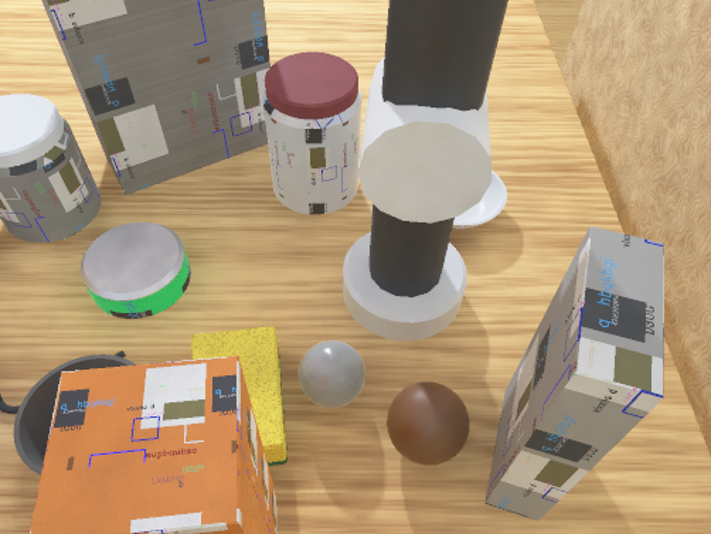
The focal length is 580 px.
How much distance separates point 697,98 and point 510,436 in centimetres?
54.8

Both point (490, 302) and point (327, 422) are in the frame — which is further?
point (490, 302)

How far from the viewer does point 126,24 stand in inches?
18.14

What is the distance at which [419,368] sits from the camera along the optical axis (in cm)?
45.5

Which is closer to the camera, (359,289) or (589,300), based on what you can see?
(589,300)

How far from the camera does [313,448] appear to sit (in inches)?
16.18

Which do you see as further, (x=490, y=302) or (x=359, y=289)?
(x=490, y=302)

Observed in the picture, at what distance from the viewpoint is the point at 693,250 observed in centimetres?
69.6

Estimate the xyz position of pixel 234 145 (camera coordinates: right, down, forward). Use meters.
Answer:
(-0.125, -0.125, 0.599)

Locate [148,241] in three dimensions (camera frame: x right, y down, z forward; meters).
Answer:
(-0.176, -0.021, 0.485)

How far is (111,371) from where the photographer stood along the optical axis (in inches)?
9.28

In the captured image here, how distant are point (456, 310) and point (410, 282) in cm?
5.7

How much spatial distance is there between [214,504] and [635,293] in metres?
0.21

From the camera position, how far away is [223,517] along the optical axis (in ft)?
0.66

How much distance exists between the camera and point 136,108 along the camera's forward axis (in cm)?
51.3

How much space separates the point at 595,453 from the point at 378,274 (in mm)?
210

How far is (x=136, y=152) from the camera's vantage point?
1.779 feet
